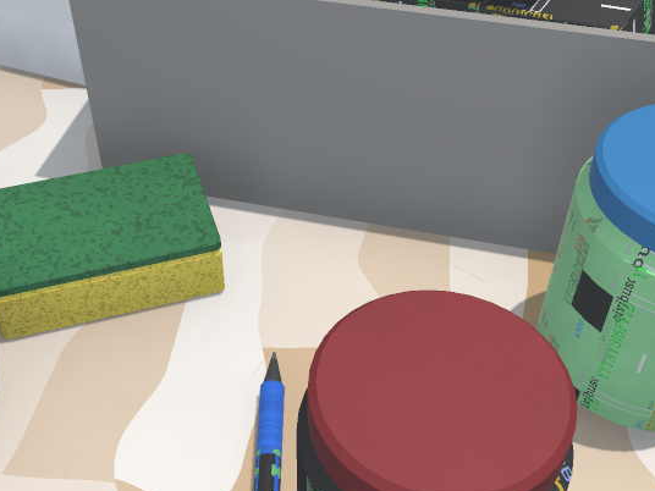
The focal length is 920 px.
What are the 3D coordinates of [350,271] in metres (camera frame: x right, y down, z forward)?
(0.011, 0.012, 0.435)

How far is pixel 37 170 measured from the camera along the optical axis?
48.3cm

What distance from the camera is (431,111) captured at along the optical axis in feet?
1.326

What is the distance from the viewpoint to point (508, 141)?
40.6cm

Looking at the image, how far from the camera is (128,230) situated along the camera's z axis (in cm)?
40.3

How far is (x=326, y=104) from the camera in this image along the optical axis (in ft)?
1.358

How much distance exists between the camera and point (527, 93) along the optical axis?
1.271ft

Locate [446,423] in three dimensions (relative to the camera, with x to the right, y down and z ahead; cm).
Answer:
(2.7, 4.1, 21.3)

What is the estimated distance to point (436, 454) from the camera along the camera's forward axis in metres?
0.207

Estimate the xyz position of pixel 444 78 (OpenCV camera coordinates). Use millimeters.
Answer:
(49, -71, 391)

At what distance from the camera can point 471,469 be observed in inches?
8.04

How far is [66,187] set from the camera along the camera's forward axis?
42.3 cm
